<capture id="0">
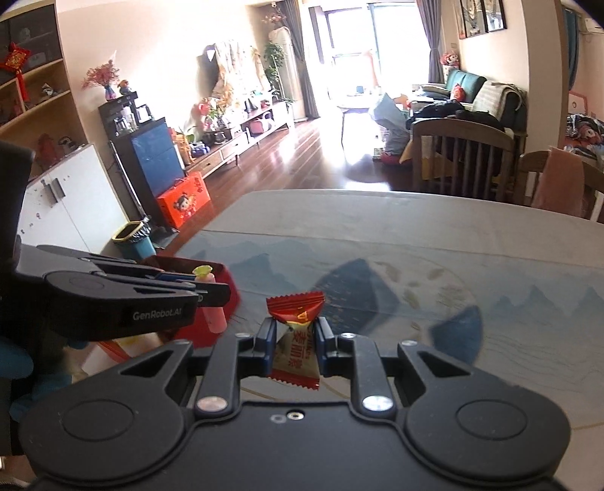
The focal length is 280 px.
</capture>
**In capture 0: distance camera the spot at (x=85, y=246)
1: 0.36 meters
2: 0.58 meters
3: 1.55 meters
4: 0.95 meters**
3: 1.55 meters

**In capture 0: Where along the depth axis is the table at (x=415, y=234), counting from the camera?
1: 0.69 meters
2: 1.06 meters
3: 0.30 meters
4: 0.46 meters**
4: 0.46 meters

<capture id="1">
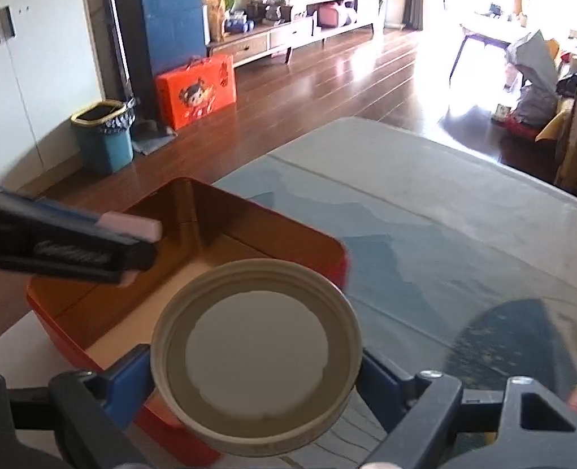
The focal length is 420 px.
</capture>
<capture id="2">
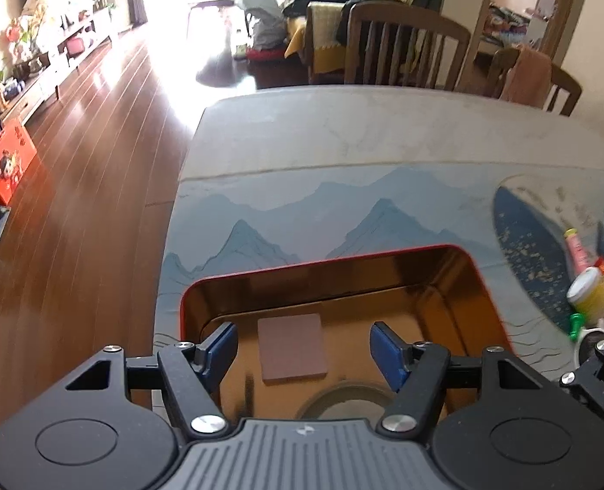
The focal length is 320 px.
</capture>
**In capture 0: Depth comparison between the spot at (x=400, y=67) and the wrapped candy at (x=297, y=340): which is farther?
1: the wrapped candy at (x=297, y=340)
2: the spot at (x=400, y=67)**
2: the spot at (x=400, y=67)

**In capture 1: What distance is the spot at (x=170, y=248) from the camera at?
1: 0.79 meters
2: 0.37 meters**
2: 0.37 meters

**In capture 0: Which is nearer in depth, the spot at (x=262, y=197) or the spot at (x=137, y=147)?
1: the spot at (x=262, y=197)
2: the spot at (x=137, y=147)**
1: the spot at (x=262, y=197)

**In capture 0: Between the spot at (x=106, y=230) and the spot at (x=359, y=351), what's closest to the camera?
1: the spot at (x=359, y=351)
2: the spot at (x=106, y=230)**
1: the spot at (x=359, y=351)

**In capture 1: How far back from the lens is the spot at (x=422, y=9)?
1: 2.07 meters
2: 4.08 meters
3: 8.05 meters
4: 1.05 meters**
2: 4.08 meters

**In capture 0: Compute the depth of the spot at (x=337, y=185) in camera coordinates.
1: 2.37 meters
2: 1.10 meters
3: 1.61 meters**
1: 2.37 meters

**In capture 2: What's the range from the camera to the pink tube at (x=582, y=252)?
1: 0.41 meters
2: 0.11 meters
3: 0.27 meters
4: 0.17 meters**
3: 0.27 meters

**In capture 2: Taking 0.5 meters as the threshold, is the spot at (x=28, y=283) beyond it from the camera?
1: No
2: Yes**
2: Yes

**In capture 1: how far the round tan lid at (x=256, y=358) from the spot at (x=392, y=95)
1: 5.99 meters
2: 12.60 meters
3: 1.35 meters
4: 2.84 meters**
4: 2.84 meters

